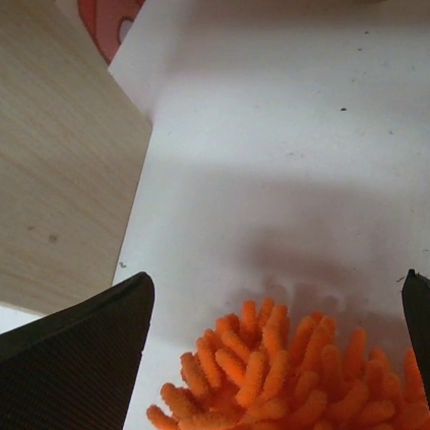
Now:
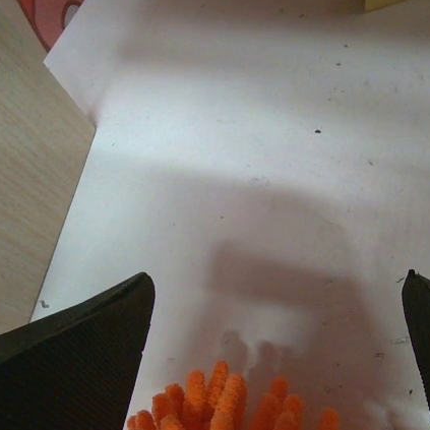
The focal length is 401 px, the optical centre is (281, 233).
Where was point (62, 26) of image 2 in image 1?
[118, 42]
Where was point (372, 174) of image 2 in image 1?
[392, 145]
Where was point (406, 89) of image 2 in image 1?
[421, 67]
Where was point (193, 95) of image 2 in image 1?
[233, 90]
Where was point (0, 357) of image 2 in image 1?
on the gripper
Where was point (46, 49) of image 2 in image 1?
[107, 62]
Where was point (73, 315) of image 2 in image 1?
on the gripper
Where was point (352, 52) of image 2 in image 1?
[371, 38]
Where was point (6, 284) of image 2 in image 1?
[94, 253]
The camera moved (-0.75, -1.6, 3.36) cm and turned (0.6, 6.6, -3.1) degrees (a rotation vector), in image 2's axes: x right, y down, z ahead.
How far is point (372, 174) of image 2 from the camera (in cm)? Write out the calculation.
Same point in image 1: (392, 145)
Lens distortion: small
With the camera's turn undone = (392, 145) rotated by (-0.6, -6.6, 3.1) degrees = (348, 156)
Disparity in x = 348 − 372 = -24 px
Pixels from centre = 348 − 281 = 67 px
Depth = (focal length × move right − pixels from centre × move ahead) ÷ disparity = (401 × (-0.75) − 67 × 3.36) ÷ (-24) = (-300.75 − 225.12) ÷ (-24) = -525.87 ÷ (-24) = 21.9 cm
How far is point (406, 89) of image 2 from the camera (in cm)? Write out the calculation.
Same point in image 1: (421, 67)
Lens distortion: small
With the camera's turn undone = (421, 67) rotated by (-0.6, -6.6, 3.1) degrees = (379, 84)
Disparity in x = 379 − 406 = -27 px
Pixels from centre = 379 − 281 = 98 px
Depth = (focal length × move right − pixels from centre × move ahead) ÷ disparity = (401 × (-0.75) − 98 × 3.36) ÷ (-27) = (-300.75 − 329.28) ÷ (-27) = -630.03 ÷ (-27) = 23.3 cm
